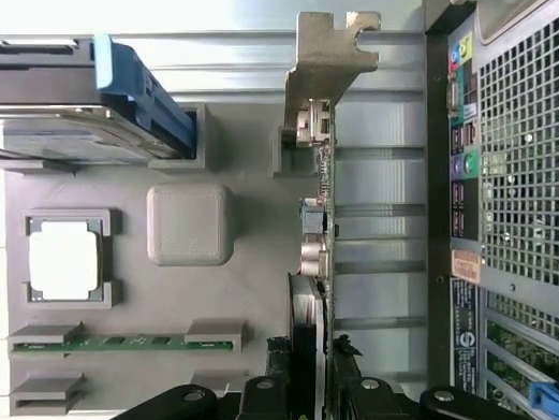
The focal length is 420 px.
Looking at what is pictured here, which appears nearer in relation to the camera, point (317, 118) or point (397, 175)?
point (317, 118)

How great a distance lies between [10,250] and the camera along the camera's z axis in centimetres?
28.6

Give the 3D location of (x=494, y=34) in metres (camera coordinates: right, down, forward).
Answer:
(0.113, -0.092, 0.220)

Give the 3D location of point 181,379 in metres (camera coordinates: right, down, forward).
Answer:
(-0.067, 0.116, 0.286)

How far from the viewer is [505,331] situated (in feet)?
0.781

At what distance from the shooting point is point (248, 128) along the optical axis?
288 mm

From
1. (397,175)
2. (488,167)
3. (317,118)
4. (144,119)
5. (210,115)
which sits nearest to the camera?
(317,118)

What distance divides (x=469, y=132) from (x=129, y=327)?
0.252 m

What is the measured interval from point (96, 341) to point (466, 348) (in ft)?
0.805

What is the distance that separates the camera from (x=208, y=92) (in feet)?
0.964

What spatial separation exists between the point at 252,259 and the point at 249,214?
1.21 inches

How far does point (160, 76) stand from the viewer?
294mm

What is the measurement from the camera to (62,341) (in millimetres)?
263

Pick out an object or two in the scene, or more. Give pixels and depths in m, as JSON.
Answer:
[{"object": "green memory stick", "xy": [124, 343], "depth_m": 0.270}, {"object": "blue handle", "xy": [143, 92], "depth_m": 0.151}, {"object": "gpu", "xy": [319, 212], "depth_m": 0.148}]

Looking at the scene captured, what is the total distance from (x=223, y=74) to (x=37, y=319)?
20.8 cm

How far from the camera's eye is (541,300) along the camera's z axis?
182 millimetres

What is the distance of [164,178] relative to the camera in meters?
0.287
